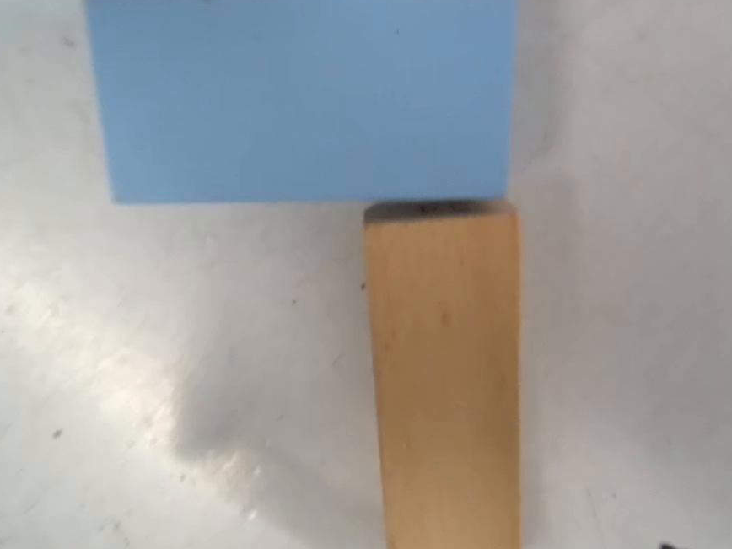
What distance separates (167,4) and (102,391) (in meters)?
0.07

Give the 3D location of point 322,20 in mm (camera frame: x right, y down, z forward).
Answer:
(-6, -32, 77)

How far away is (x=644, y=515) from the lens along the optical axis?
11.5 centimetres

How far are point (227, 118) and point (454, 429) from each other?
0.189 ft

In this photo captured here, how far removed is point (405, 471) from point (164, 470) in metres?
0.05

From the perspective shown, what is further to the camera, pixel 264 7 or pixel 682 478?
pixel 682 478

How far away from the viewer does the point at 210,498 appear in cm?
11.6

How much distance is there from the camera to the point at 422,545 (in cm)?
9.9

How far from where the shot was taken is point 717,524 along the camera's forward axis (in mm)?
115

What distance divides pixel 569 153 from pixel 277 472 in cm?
7.9

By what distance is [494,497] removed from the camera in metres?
0.10

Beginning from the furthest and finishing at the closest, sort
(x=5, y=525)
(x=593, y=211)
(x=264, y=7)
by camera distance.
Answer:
1. (x=5, y=525)
2. (x=593, y=211)
3. (x=264, y=7)

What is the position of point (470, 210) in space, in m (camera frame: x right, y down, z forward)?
(0.017, -0.010, 0.091)

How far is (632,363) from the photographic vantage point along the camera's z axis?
0.11m

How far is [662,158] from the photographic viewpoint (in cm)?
9.6

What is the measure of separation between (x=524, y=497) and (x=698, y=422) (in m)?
0.04

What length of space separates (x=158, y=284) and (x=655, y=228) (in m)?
0.09

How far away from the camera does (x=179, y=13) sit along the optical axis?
0.253 ft

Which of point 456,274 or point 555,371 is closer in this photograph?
point 456,274

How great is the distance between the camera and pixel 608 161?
9.6cm

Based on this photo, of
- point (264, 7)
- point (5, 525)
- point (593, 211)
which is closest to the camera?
point (264, 7)

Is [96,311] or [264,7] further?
[96,311]

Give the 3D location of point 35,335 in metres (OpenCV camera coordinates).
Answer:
(-0.061, 0.010, 0.107)
